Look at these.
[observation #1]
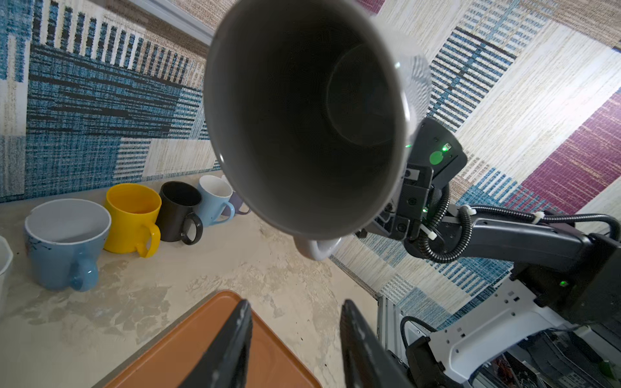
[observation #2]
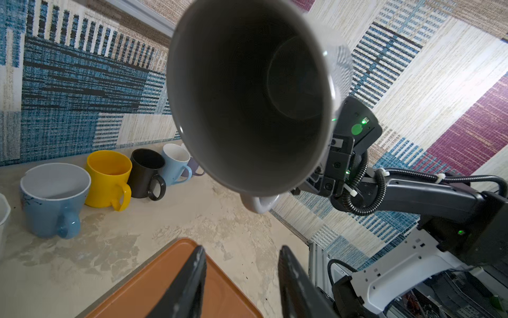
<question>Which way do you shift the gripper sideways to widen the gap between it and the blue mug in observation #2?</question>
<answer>Right.</answer>
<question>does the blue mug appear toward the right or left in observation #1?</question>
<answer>Left.</answer>
